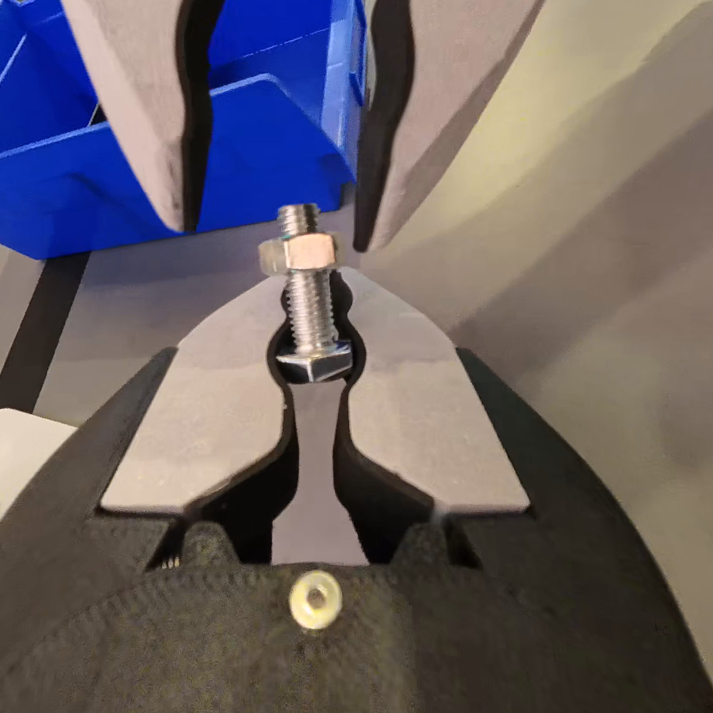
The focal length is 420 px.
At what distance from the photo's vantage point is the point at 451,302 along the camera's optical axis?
21.1 centimetres

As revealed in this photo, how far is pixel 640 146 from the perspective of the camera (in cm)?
21.1

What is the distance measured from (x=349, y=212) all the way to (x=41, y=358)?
0.779 ft

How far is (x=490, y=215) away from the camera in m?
0.220

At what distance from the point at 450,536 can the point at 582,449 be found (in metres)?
0.134

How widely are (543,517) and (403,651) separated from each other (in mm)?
30

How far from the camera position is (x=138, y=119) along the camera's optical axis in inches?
2.38

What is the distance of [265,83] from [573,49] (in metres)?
0.201

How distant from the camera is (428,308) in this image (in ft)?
0.700

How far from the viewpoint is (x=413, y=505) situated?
68mm

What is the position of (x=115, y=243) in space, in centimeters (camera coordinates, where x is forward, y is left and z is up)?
(28.5, 18.0, 8.5)

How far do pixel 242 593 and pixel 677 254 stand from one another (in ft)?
0.719

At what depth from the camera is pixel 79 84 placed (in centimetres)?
34.7

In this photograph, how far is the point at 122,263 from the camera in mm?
287

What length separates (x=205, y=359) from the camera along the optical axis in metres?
0.088

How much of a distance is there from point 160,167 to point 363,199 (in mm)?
37

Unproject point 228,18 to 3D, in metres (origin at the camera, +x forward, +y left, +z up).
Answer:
(0.299, 0.105, 0.276)

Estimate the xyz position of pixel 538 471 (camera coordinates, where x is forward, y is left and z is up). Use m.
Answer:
(0.074, -0.029, -0.018)
